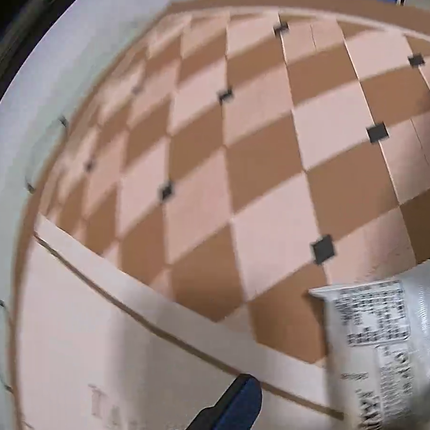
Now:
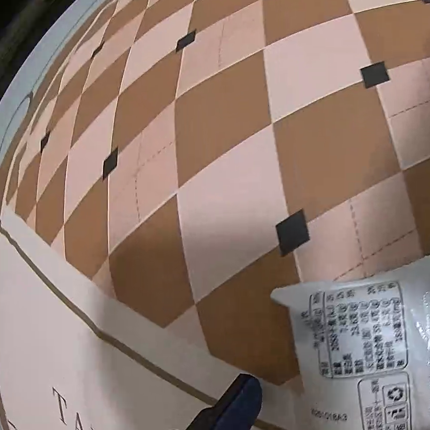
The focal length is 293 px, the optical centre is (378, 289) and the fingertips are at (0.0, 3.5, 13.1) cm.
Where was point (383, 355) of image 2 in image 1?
[392, 328]
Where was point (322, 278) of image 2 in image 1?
[346, 281]
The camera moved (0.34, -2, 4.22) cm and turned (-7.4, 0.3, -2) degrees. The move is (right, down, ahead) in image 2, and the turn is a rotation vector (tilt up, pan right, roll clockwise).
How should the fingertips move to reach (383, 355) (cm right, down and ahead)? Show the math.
Same point in image 1: (392, 328)
Lens distortion: small
With the camera's turn undone = (392, 328) rotated by (7.4, -0.3, 2) degrees = (390, 290)
Disparity in y = 290 - 355 = -65 px
Pixels from centre = 290 - 289 = 1 px
Depth = (focal length * move down - pixels from centre * move ahead) / disparity = (293 * (-2) - 1 * 4.22) / (-65) = (-586 - 4.22) / (-65) = -590.22 / (-65) = 9.1 cm
Right of the camera = (x - centre x) * depth / focal length = (383 - 378) * 9.1 / 293 = 0.2 cm
Down from the camera = (y - centre y) * depth / focal length = (355 - 289) * 9.1 / 293 = 2.0 cm
Offset = (right, down, depth) - fingertips = (0.2, 2.0, 9.1) - (0.0, 3.5, 13.1) = (0.2, -1.5, -4.0) cm
Between the fingers? no
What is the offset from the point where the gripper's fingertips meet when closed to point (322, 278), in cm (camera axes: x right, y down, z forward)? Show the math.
Same point in image 1: (346, 281)
Lens distortion: small
With the camera's turn undone = (346, 281) rotated by (7.4, -0.3, 2) degrees = (345, 242)
Disparity in y = 242 - 278 = -36 px
Pixels from centre = 242 - 289 = -47 px
Depth = (focal length * move down - pixels from centre * move ahead) / disparity = (293 * (-2) - (-47) * 4.22) / (-36) = (-586 - (-198.34)) / (-36) = -387.66 / (-36) = 10.8 cm
Right of the camera = (x - centre x) * depth / focal length = (322 - 378) * 10.8 / 293 = -2.1 cm
Down from the camera = (y - centre y) * depth / focal length = (278 - 289) * 10.8 / 293 = -0.4 cm
Offset = (right, down, depth) - fingertips = (-2.1, -0.4, 10.8) - (0.0, 3.5, 13.1) = (-2.1, -3.9, -2.3) cm
Between the fingers? no
